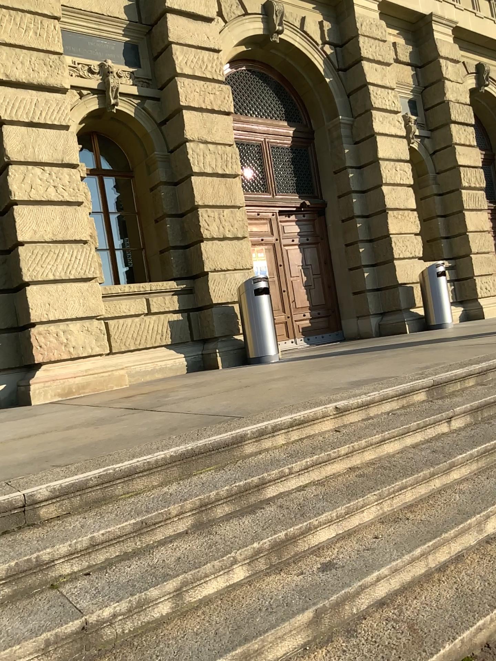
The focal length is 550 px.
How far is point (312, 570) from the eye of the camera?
205 cm

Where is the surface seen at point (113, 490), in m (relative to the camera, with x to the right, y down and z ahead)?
(-0.58, 0.72, 2.37)

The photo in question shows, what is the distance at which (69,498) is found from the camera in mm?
2303

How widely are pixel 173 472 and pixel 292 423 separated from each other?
82 centimetres

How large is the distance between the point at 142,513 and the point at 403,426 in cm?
172

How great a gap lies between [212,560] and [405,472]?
3.69 ft

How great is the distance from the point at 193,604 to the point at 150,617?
0.16 meters

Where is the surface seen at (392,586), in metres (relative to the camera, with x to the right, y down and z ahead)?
(0.55, 0.99, 2.07)

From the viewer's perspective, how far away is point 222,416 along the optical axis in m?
3.23

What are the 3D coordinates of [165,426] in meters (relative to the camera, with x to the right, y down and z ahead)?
(-0.46, 0.58, 3.08)

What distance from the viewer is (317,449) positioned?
2.88 metres

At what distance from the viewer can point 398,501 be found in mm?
2498

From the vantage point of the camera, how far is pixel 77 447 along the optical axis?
2754 mm

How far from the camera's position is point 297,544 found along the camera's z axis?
2219 mm

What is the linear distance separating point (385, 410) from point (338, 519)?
1.20 m

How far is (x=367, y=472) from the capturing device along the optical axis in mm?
2682

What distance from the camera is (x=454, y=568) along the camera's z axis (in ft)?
7.15
